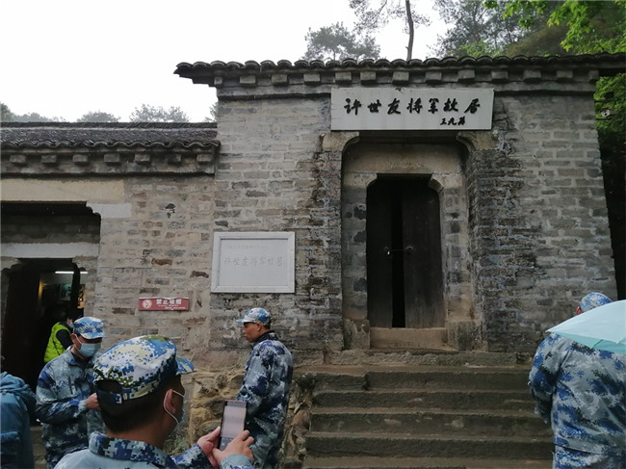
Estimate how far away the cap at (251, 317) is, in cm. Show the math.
Opposite edges: (237, 320), (270, 322)
Real span across the line of sight: about 25.8 cm
Apparent span = sqrt((270 - 237)^2 + (322 - 320)^2) = 33 px
Focal length: about 470 px
Distance = focal length * real span / apparent span = 470 * 25.8 / 33 = 367.5 cm
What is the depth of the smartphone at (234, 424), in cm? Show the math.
Opposite edges: (231, 399), (224, 450)
Real span across the line of sight: about 16.3 cm
Apparent span = sqrt((231 - 224)^2 + (450 - 399)^2) = 51 px
Distance = focal length * real span / apparent span = 470 * 16.3 / 51 = 150.2 cm
